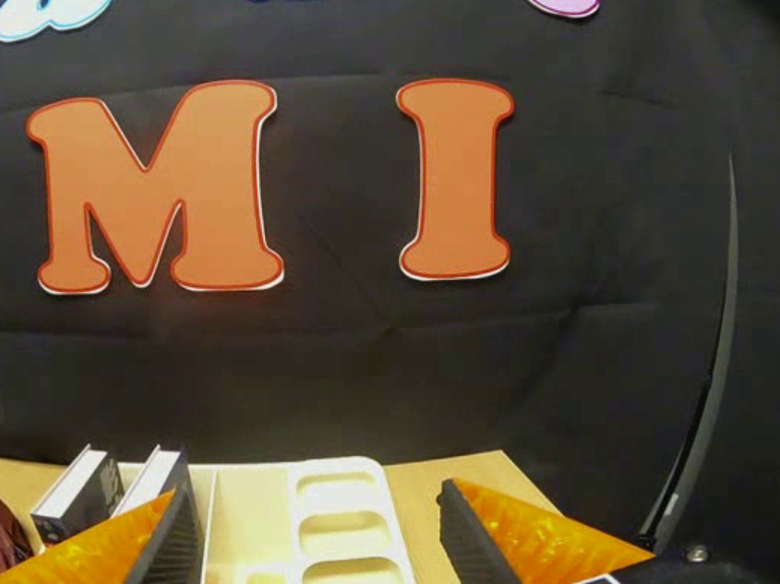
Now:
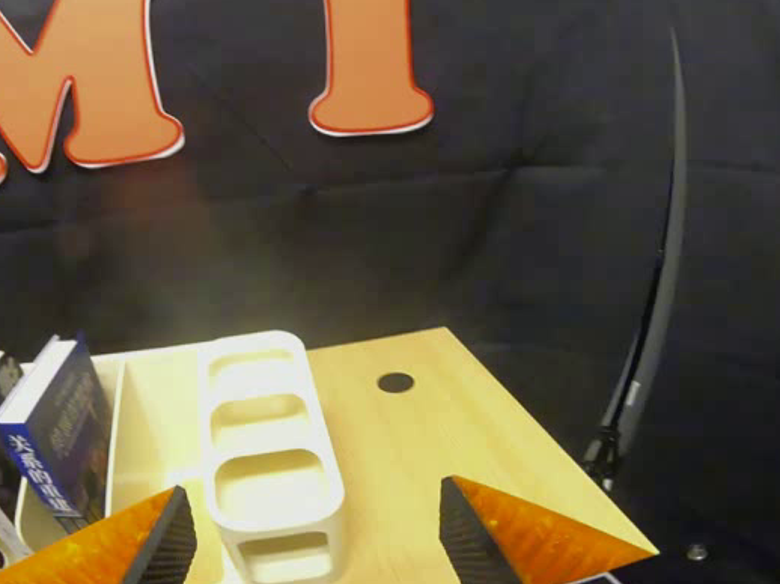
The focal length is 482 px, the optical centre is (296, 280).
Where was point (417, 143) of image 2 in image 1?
[493, 287]
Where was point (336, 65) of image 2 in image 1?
[427, 211]
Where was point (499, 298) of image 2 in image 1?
[555, 423]
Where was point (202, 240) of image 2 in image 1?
[290, 363]
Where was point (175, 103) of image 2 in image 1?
[278, 239]
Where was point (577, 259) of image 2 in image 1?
[630, 386]
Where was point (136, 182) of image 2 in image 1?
[233, 307]
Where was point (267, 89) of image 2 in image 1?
[363, 232]
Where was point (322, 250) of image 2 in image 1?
[400, 379]
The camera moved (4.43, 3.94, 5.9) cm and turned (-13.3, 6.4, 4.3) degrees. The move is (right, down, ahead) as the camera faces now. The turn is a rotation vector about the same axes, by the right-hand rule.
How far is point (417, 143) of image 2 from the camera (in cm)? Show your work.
Same point in image 1: (493, 287)
Lens distortion: too large to triangulate
Estimated depth: about 59.7 cm
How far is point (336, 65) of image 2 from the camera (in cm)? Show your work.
Same point in image 1: (427, 211)
Lens distortion: too large to triangulate
Estimated depth: about 52.3 cm
